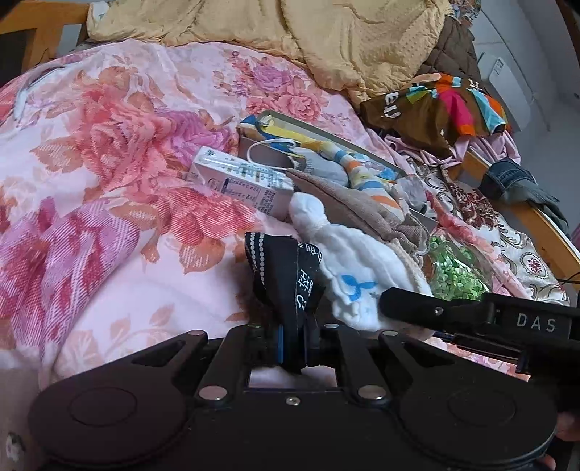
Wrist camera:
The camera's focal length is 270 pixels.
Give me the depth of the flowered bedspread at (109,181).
18.4 cm
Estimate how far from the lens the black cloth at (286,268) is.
13.6 cm
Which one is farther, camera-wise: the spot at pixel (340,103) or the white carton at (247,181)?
The spot at pixel (340,103)
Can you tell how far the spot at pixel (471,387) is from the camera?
5.5 cm
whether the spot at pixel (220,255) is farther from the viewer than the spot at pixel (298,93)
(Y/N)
N
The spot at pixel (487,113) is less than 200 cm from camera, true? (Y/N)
Y
